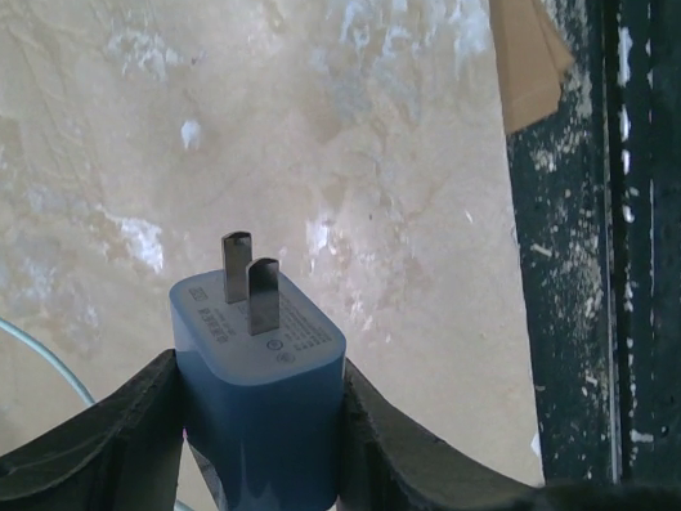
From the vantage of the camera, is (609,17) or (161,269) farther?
(161,269)

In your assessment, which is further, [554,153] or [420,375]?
[420,375]

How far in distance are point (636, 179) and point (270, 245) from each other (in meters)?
0.137

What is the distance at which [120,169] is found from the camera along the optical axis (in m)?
0.201

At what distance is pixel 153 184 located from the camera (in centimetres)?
20.4

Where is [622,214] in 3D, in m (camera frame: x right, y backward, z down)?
(0.106, -0.221, -0.015)

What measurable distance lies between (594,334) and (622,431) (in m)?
0.055

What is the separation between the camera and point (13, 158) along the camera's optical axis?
198 mm

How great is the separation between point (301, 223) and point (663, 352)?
0.163 meters

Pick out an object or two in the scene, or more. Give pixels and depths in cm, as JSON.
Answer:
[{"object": "blue plug", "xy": [263, 398], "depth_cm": 10.0}]

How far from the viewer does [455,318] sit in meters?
0.230

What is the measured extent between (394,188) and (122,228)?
10.6 cm

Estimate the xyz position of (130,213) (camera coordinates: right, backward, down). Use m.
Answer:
(-0.081, -0.208, -0.016)

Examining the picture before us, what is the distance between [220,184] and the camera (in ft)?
0.672

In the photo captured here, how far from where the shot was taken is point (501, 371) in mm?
241

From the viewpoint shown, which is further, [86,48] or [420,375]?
[420,375]

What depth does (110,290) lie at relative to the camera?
220mm

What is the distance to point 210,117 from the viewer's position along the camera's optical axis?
195mm
